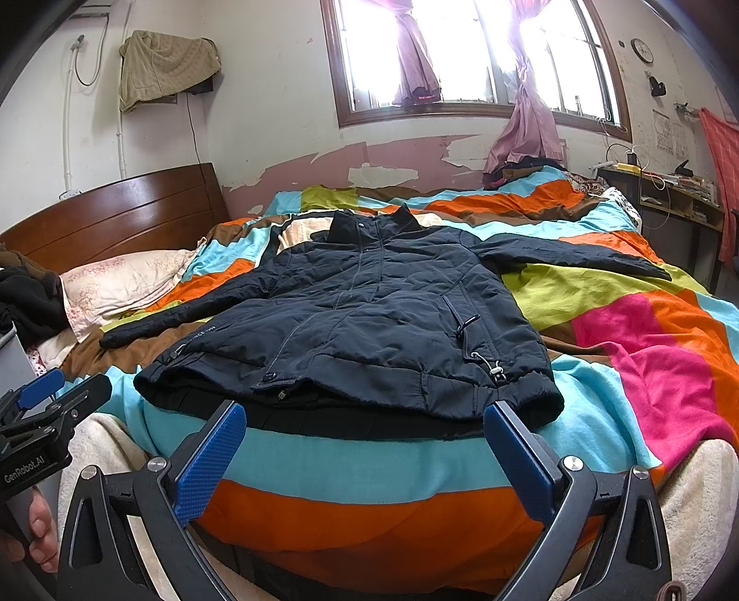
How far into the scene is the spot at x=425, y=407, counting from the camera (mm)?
around 211 millimeters
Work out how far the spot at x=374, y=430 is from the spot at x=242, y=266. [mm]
around 743 millimeters
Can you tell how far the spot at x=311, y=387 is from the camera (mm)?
around 233 millimeters
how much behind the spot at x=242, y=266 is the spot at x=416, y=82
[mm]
around 211 millimeters
